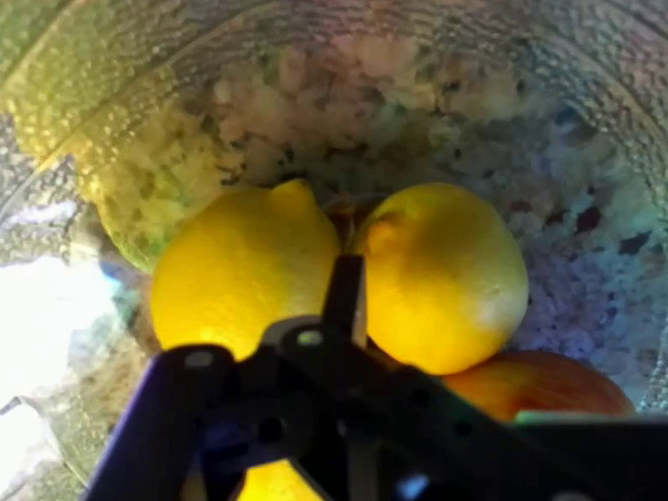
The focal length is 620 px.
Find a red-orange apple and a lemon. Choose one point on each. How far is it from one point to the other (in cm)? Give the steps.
Red-orange apple: pixel (529, 378), depth ≈ 18.8 cm
Lemon: pixel (445, 270), depth ≈ 18.0 cm
Offset in the image plane ≈ 4.2 cm
Depth offset = 18.8 - 18.0 = 0.8 cm
Straight-line distance = sqrt(offset in the image plane^2 + depth offset^2) = sqrt(4.2^2 + 0.8^2) = 4.3 cm
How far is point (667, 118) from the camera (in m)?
0.174
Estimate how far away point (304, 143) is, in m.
0.214
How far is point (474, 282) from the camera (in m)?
0.182
